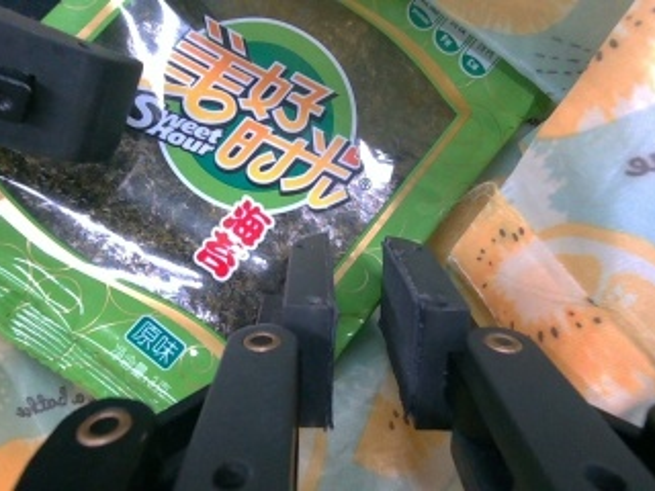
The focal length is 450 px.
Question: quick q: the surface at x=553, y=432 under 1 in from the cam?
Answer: no

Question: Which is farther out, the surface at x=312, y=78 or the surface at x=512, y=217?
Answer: surface at x=312, y=78

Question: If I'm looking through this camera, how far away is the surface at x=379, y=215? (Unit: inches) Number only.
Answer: 5

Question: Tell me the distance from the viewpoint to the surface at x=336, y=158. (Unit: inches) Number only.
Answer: 5

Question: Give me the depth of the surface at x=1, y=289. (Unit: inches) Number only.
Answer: 4

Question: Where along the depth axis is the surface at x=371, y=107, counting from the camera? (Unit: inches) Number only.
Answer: 5

